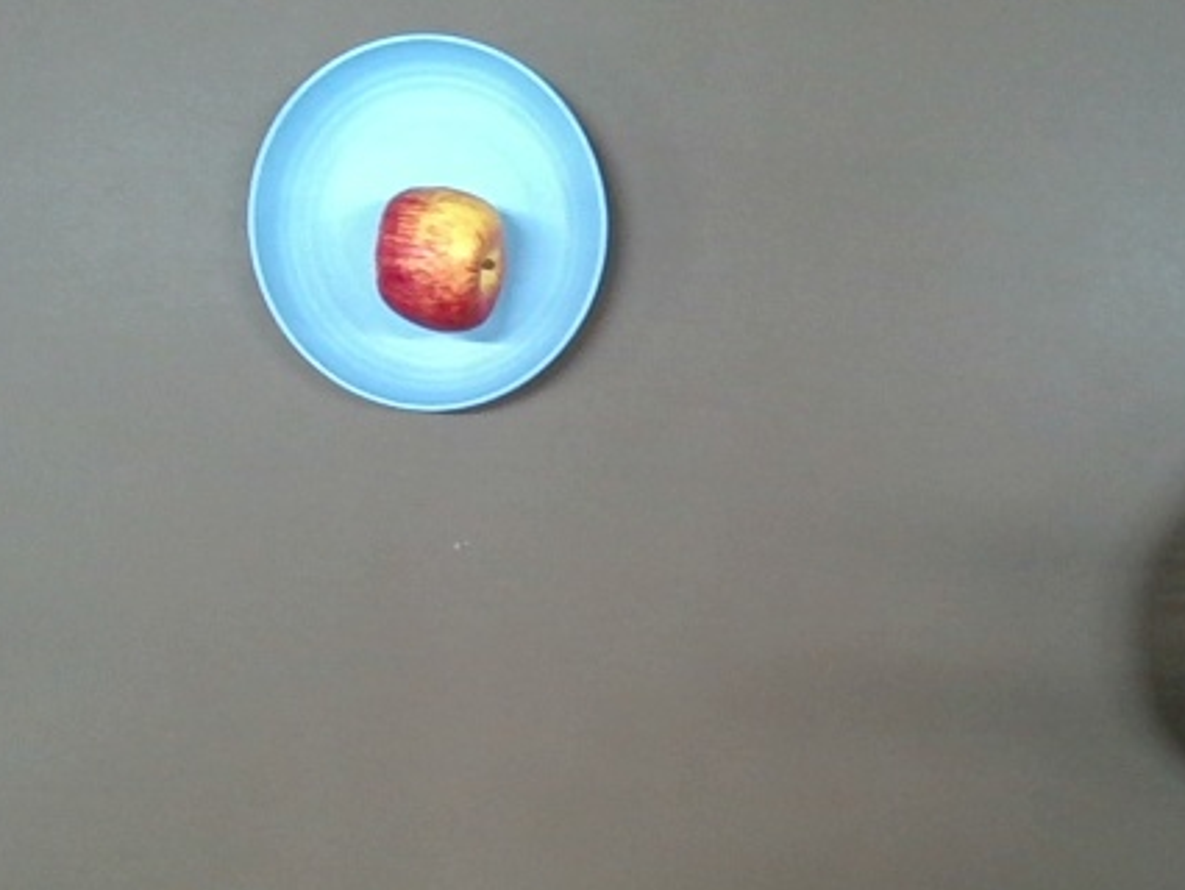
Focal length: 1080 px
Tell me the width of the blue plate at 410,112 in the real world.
~7.8 in
